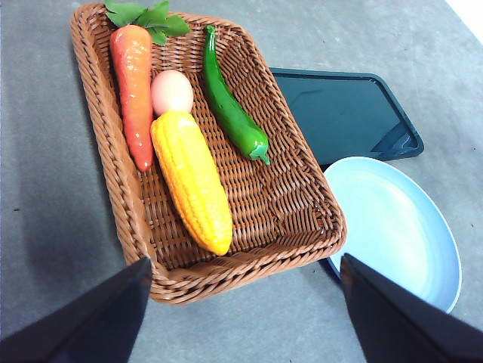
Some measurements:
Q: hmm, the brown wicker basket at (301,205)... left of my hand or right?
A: right
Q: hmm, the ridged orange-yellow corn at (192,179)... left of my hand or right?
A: left
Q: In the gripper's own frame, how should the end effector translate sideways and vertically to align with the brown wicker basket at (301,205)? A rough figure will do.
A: right 5 centimetres, down 7 centimetres
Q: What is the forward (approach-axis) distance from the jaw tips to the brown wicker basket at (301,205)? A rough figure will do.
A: 21 centimetres
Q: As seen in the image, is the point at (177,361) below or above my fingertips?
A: below
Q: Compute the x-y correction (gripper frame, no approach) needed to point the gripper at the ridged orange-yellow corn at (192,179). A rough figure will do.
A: left 5 centimetres, down 3 centimetres
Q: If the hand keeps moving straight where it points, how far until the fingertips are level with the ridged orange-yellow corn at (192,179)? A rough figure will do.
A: 17 centimetres
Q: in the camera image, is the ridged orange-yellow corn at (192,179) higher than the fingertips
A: yes
